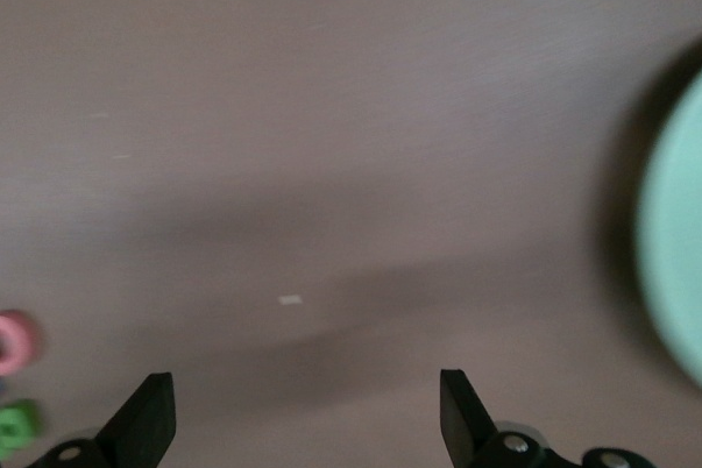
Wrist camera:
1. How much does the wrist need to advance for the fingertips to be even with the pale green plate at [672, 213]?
approx. 4.4 centimetres
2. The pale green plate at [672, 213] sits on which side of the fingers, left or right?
right
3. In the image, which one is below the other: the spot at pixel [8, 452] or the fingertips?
the spot at pixel [8, 452]
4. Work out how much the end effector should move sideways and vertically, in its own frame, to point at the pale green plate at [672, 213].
right 16.4 centimetres / up 5.5 centimetres
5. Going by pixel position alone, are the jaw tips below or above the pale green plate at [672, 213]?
below
